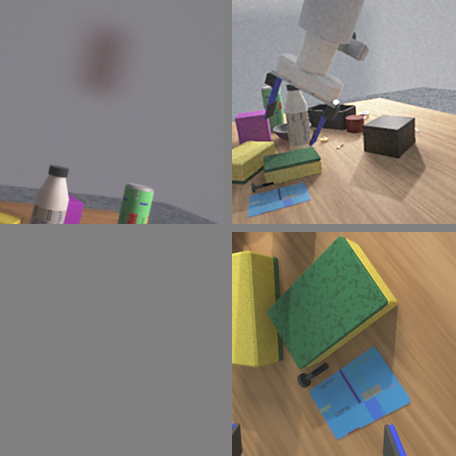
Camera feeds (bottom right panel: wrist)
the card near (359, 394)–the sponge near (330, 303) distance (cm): 8.6
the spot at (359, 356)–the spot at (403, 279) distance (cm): 7.3
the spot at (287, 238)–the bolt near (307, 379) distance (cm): 13.7
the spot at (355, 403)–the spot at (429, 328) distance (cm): 9.2
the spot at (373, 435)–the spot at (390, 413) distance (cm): 2.8
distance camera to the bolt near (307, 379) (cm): 24.0
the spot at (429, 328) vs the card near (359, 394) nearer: spot at (429, 328)
